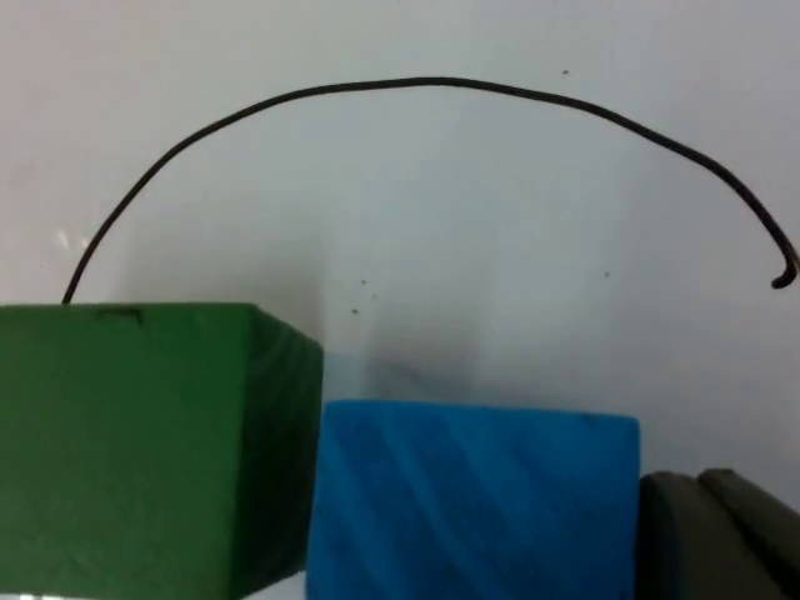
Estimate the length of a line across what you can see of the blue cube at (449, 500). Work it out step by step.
Physical span ≈ 4.8 cm
Endpoints: (316, 500), (638, 500)
Apparent span = 638 − 316 = 322 px
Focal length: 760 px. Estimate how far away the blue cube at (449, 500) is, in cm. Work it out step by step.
Depth = focal length × physical span / apparent span = 760 × 4.8 / 322 = 11.3 cm
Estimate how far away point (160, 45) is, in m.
0.200
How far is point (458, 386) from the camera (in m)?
0.171
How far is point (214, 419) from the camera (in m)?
0.125
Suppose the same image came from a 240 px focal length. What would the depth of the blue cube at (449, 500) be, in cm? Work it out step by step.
Depth = focal length × physical span / apparent span = 240 × 4.8 / 322 = 3.6 cm
